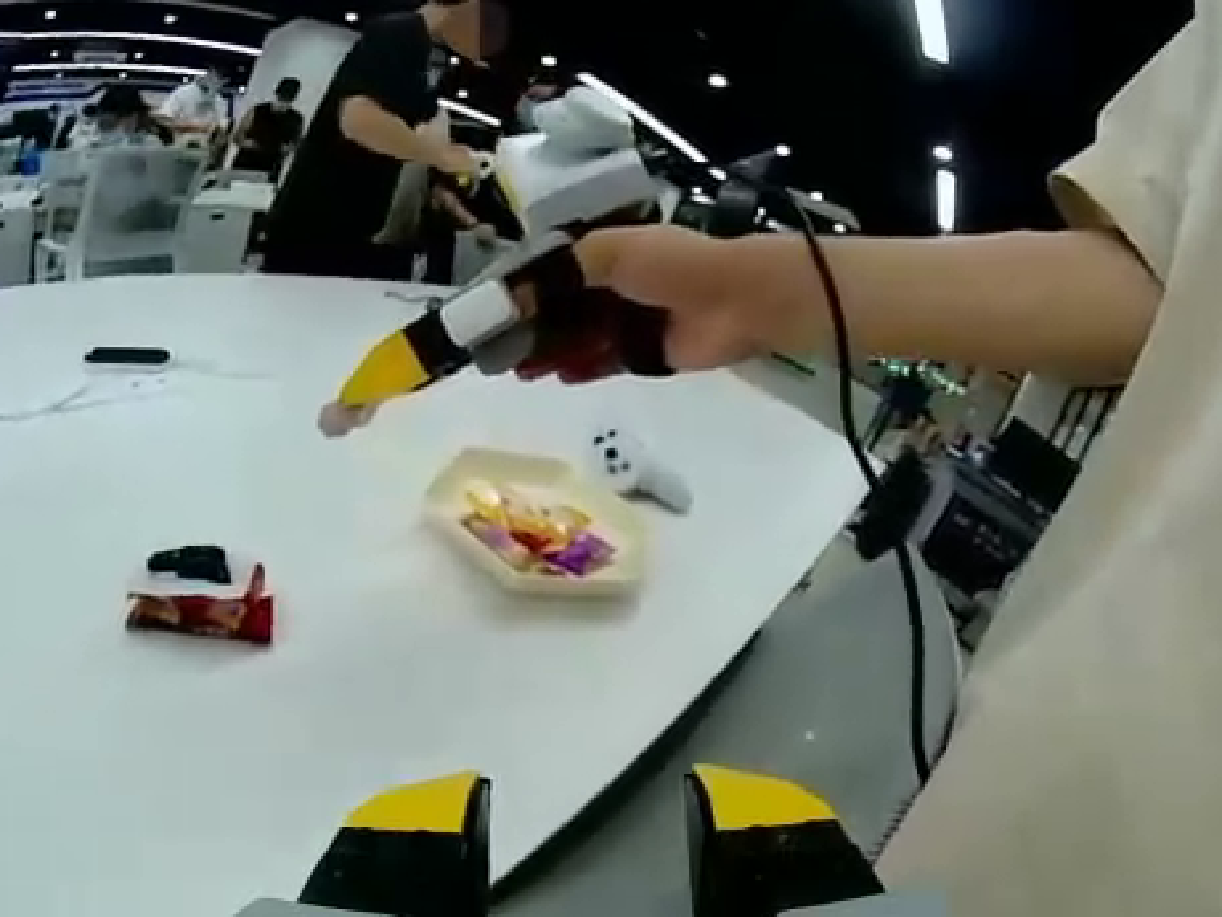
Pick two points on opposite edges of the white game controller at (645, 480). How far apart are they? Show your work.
True size ~ 13.9 cm
Endpoints: (593, 438), (683, 512)
Size in pixels = sqrt((683 - 593)**2 + (512 - 438)**2) = 117 px
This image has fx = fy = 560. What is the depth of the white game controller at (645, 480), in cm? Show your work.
Depth = focal length * true size / size in pixels = 560 * 13.9 / 117 = 66.5 cm
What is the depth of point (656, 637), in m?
0.447
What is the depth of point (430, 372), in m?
0.253
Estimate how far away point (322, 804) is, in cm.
23.0
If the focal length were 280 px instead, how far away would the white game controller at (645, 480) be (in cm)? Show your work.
Depth = focal length * true size / size in pixels = 280 * 13.9 / 117 = 33.3 cm
